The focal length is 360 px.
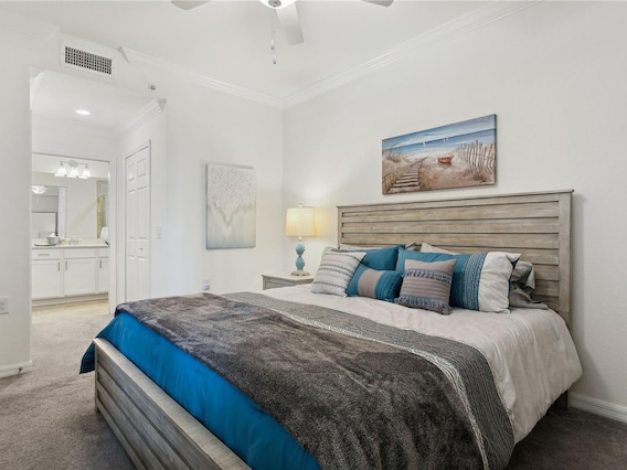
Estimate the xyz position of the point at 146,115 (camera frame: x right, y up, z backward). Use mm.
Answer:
(-1901, 1363, -4137)

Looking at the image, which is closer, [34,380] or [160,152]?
[34,380]

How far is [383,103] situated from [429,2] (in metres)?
0.94

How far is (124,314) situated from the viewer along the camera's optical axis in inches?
85.6

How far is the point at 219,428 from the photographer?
3.92 ft

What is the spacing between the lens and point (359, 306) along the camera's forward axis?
2319 millimetres

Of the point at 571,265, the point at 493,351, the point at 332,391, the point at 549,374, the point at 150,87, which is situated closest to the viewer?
the point at 332,391

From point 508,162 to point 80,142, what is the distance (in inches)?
204

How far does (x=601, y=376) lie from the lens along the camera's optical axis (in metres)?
2.20

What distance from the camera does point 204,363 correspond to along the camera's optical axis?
1353mm

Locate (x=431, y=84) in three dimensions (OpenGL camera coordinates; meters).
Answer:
(1.00, 1.28, -3.05)

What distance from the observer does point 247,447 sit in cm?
106

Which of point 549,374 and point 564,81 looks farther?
point 564,81

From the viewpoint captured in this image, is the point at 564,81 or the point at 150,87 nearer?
the point at 564,81

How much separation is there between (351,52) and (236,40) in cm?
104

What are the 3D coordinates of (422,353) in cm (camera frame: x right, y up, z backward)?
(42, -46, -138)

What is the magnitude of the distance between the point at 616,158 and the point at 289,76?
2.99 m

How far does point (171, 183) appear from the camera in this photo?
3.74m

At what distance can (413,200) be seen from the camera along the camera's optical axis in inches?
125

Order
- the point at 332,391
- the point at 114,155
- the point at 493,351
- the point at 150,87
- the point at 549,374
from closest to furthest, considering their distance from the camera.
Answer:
the point at 332,391
the point at 493,351
the point at 549,374
the point at 150,87
the point at 114,155

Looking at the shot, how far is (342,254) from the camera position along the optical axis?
2.92 meters

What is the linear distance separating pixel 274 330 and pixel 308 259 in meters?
2.61

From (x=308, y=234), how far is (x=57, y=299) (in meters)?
4.36
